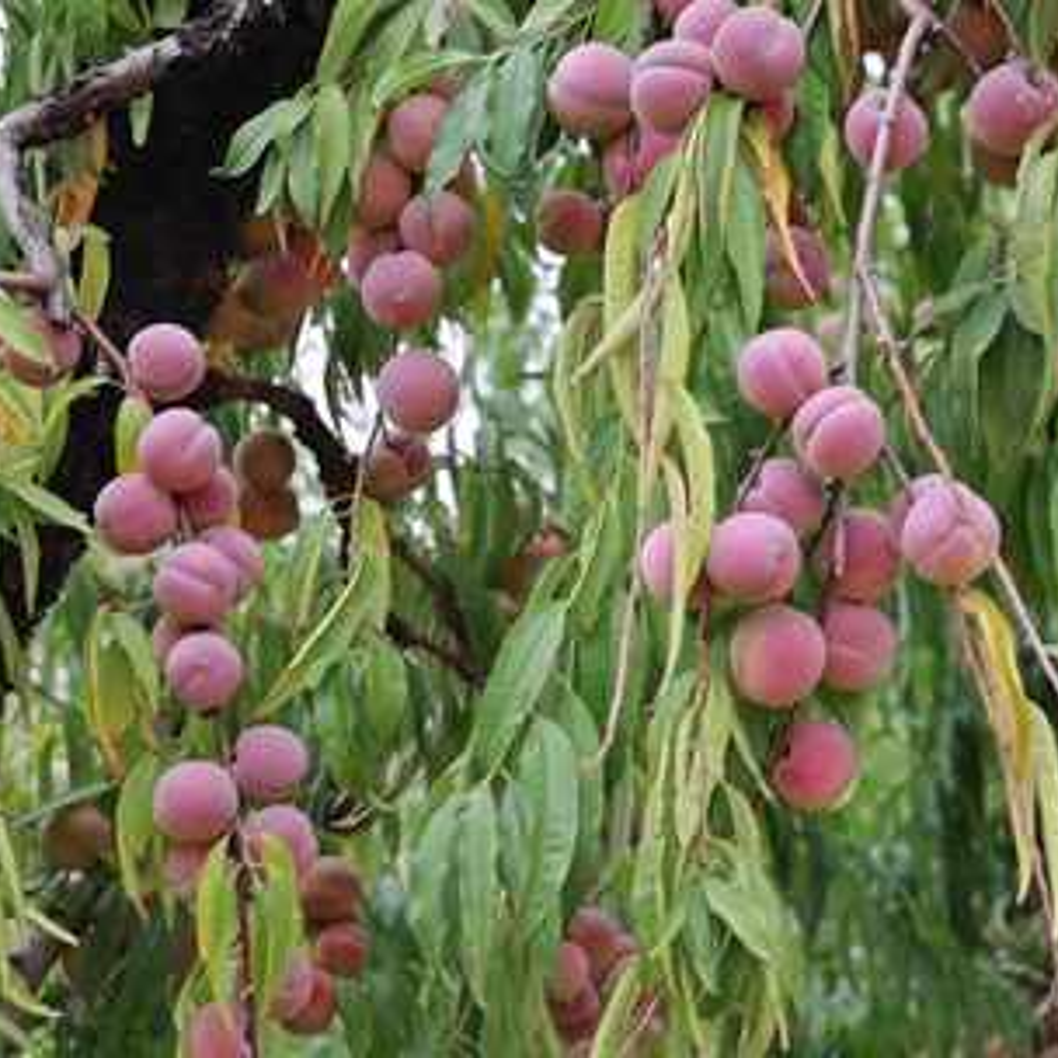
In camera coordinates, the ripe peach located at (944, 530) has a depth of 2.48 m.
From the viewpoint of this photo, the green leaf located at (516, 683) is 2.63 m away.
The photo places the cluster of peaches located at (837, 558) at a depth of 2.56 m.
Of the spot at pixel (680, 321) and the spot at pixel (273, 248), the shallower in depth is the spot at pixel (680, 321).
